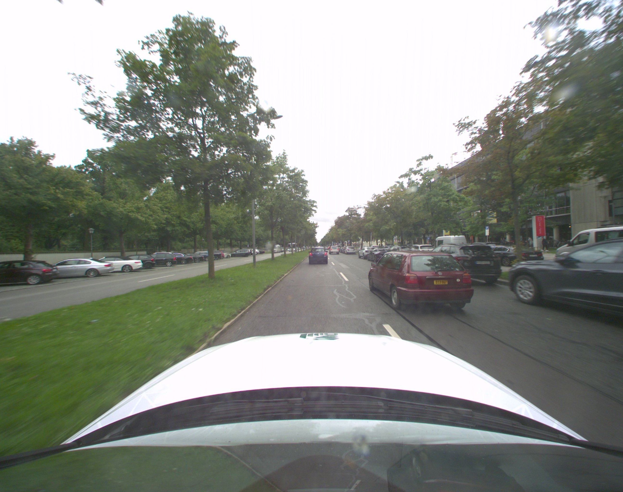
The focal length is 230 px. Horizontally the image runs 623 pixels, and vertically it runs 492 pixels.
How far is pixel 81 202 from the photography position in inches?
686

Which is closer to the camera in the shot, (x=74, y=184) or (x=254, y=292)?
(x=254, y=292)

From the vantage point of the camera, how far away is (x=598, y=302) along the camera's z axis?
436 cm

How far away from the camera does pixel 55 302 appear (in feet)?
25.6

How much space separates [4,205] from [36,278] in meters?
5.70

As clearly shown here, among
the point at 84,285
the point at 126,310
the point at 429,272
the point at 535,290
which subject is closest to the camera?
the point at 429,272

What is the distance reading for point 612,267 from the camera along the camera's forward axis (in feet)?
14.0

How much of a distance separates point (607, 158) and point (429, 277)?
733 cm

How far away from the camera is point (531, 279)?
5827 millimetres

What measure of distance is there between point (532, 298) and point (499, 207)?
2882 cm

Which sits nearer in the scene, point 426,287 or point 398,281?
point 426,287

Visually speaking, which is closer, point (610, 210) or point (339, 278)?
point (339, 278)

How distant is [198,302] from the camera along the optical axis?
5.63 metres

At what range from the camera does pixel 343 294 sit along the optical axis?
7.34m

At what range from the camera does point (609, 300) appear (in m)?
4.29

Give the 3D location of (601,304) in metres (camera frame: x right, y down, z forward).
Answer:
(5.35, 1.11, 4.36)

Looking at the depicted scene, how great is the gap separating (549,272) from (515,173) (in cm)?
580

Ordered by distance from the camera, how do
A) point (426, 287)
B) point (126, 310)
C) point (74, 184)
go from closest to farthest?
1. point (426, 287)
2. point (126, 310)
3. point (74, 184)

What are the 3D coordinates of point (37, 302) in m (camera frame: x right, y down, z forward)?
(-9.61, 1.96, 8.06)

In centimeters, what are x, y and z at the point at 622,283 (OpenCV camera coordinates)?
(543, 68, 413)

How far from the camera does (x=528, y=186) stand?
32.9 feet

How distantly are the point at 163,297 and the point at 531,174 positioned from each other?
48.2 ft

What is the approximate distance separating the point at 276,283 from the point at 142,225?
25.9 meters
